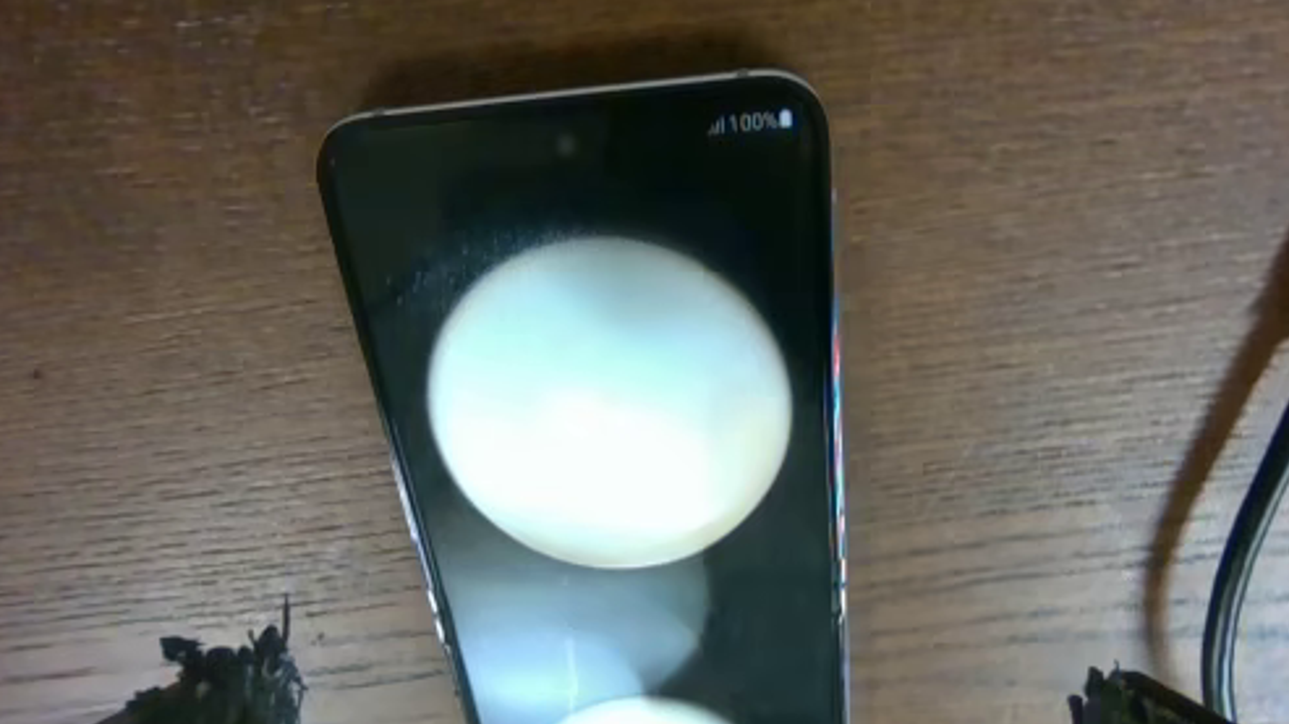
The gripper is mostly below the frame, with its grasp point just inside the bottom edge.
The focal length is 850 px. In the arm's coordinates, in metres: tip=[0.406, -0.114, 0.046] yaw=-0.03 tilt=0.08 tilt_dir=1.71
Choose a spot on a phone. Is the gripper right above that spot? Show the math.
Phone: pixel (584, 228)
Spot straight below the gripper: (703, 511)
Offset right in the image ≈ -0.016 m
Offset up in the image ≈ 0.046 m
Image right, in the arm's axes = (cos(yaw), sin(yaw)) = (cos(-0.03), sin(-0.03)) = (1.000, -0.030)
Image up, in the arm's axes = (-sin(yaw), cos(yaw)) = (0.030, 1.000)
Move = offset right · image right + offset up · image up = -0.016 · (1.000, -0.030) + 0.046 · (0.030, 1.000) = (-0.015, 0.046) m
Target = tip + move = (0.406, -0.114) + (-0.015, 0.046) = (0.391, -0.068) m
Distance to move = √((-0.015)² + 0.046²) = 0.048 m
Lined up (within 0.02 m)? 0.048 ≥ 0.02, so no
